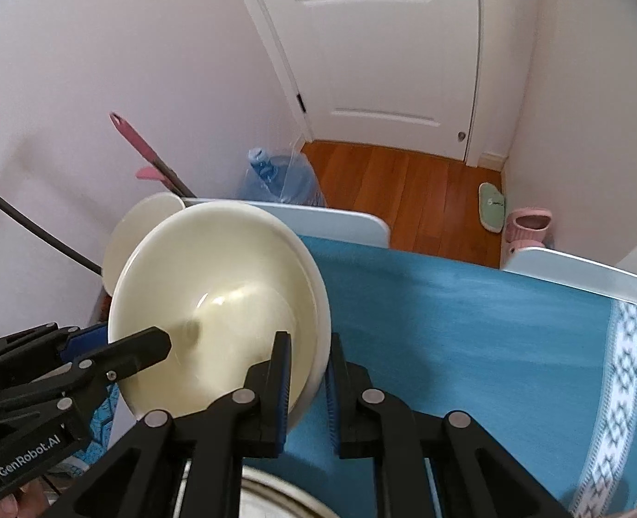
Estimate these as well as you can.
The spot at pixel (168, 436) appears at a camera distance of 5.5 centimetres.
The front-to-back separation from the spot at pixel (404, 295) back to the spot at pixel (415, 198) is 88.9 centimetres.
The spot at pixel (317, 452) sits 16.6 centimetres from the camera.
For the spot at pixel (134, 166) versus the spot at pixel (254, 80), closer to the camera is the spot at pixel (134, 166).
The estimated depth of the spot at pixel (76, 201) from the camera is 47.1 centimetres.
